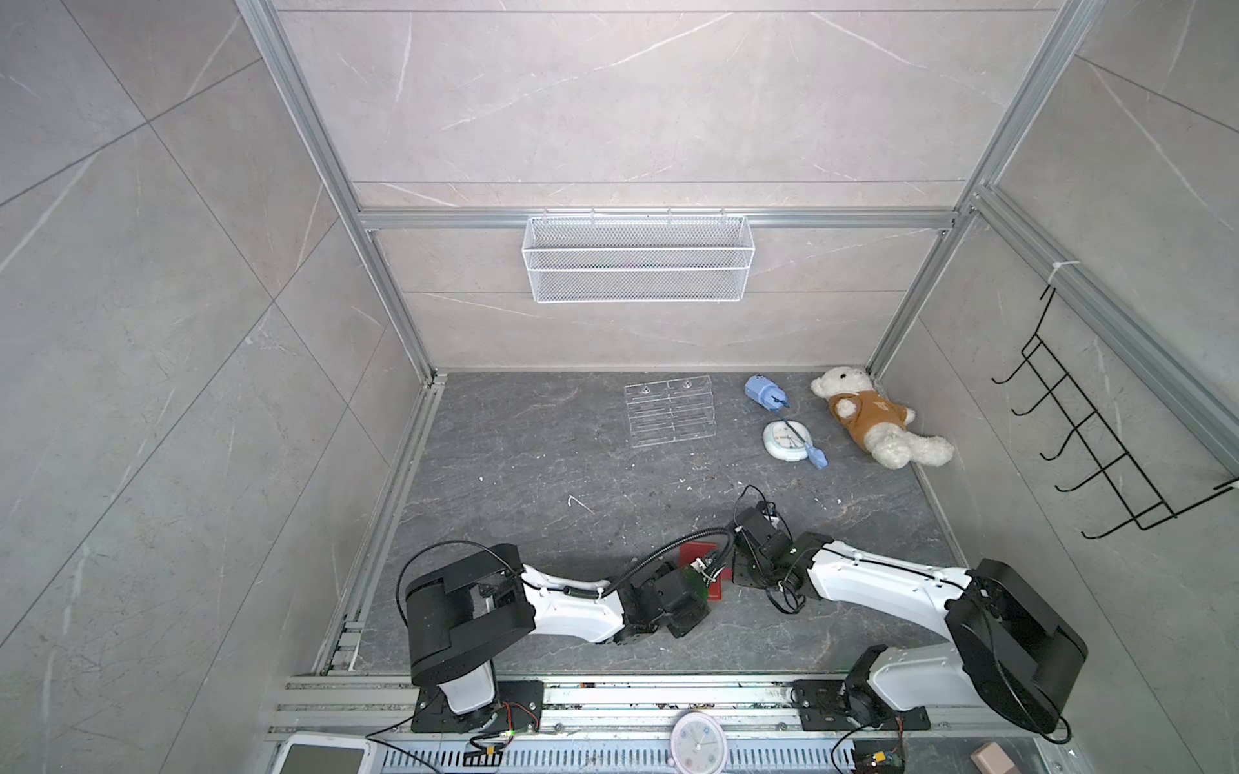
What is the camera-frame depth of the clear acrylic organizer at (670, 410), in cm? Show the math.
Real size ≈ 14.2 cm
Edges: (667, 380), (674, 441)
Apparent size = √((674 - 667)² + (441 - 380)²) = 61 px
Focal length ≈ 470 px
Depth = focal length · real size / apparent size = 470 · 14.2 / 61 = 109.4 cm
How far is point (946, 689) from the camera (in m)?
0.529
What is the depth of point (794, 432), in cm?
105.0
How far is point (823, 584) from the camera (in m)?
0.600
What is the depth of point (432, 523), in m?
0.965
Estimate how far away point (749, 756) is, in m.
0.711
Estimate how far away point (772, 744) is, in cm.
72.0
